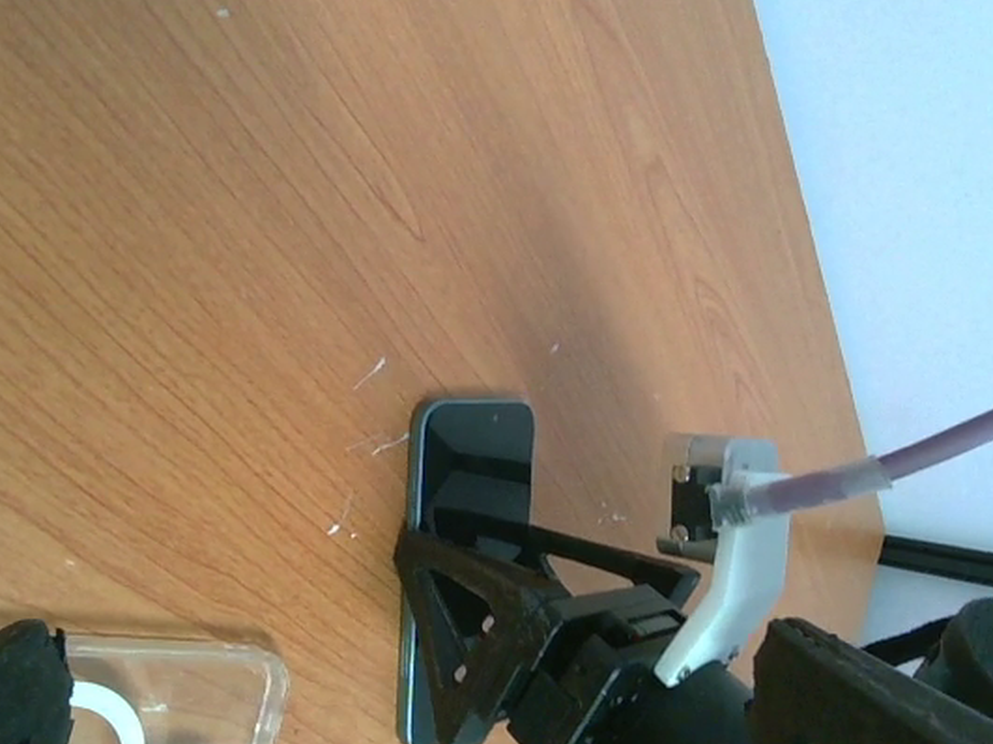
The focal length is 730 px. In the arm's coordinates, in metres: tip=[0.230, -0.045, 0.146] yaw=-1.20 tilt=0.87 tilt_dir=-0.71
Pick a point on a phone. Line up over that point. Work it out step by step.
Phone: pixel (460, 440)
Where the gripper would land: (27, 505)
Error right in the picture: about 0.167 m
Error up in the picture: about 0.003 m
Picture right, in the arm's axes = (cos(yaw), sin(yaw)) = (cos(-1.20), sin(-1.20)) = (0.362, -0.932)
Picture up, in the arm's axes = (-sin(yaw), cos(yaw)) = (0.932, 0.362)
Move = error right * picture right + error up * picture up = 0.167 * (0.362, -0.932) + 0.003 * (0.932, 0.362) = (0.063, -0.155) m
New position = tip + move = (0.230, -0.045) + (0.063, -0.155) = (0.293, -0.200) m
Distance to move = sqrt(0.063^2 + (-0.155)^2) = 0.167 m
Lined up to begin with (within 0.02 m)? 0.167 >= 0.02, so no
